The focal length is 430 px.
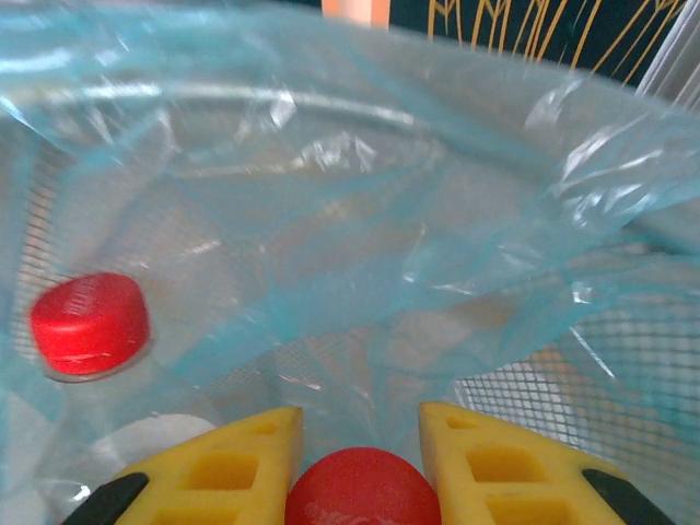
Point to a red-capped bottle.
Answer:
(361,494)

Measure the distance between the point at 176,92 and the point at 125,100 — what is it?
0.039 ft

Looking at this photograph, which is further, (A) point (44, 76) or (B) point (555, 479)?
(A) point (44, 76)

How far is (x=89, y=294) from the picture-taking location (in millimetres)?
122

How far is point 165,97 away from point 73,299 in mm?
62

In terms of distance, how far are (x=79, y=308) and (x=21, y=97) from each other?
0.179 feet

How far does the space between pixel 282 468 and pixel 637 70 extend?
0.397m

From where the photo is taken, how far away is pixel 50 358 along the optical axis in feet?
0.382

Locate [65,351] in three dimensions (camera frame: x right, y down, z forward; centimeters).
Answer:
(-7.6, 2.3, 11.5)

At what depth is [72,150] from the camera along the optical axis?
10.0 cm

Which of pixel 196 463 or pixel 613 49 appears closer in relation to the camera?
pixel 196 463

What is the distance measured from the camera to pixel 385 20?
274mm

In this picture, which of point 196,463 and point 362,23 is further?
point 362,23

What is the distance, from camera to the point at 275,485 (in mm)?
62

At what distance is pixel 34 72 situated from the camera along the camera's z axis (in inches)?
3.72

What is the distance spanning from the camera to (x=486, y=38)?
0.963 ft

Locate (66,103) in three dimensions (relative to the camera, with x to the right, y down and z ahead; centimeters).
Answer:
(-6.4, -3.7, 9.7)

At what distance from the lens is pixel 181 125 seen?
0.349 feet
